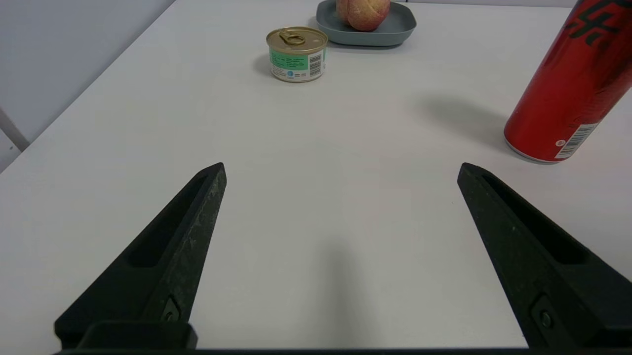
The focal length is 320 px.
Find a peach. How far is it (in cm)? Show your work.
Pixel: (363, 14)
Opposite edges: (338, 15), (386, 15)
Span in the image = 386 - 338 = 48 px
True span ~ 6.6 cm
Distance from the camera = focal length * true span / span in the image = 320 * 6.6 / 48 = 44.0 cm
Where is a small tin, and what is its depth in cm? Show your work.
Pixel: (297, 43)
Opposite edges: (269, 54), (325, 54)
Span in the image = 325 - 269 = 56 px
True span ~ 5.8 cm
Distance from the camera = focal length * true span / span in the image = 320 * 5.8 / 56 = 33.1 cm
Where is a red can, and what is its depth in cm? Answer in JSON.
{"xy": [580, 83], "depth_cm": 21.7}
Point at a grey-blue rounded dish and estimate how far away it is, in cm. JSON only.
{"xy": [402, 18], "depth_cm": 45.2}
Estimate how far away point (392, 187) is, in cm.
24.0
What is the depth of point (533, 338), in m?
0.081
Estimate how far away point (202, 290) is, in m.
0.181
